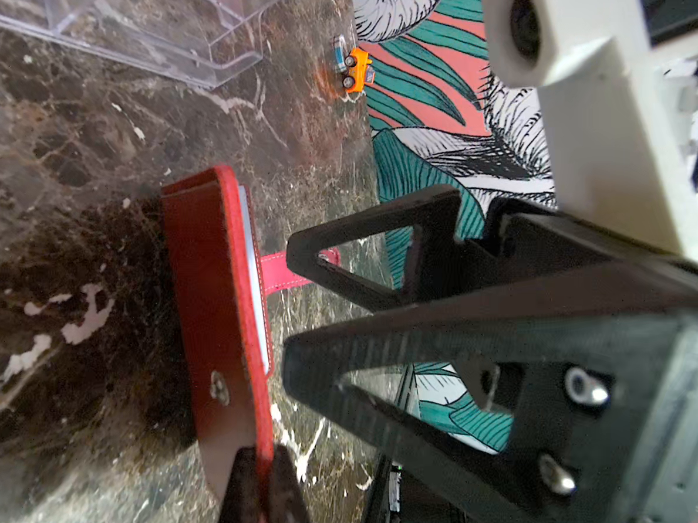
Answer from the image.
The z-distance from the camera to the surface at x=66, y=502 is 10 cm.
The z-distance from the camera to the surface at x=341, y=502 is 33 cm.
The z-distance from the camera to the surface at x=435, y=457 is 11 cm.
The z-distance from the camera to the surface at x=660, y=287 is 9 cm.
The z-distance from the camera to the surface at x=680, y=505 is 11 cm.
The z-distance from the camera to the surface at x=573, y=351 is 9 cm.
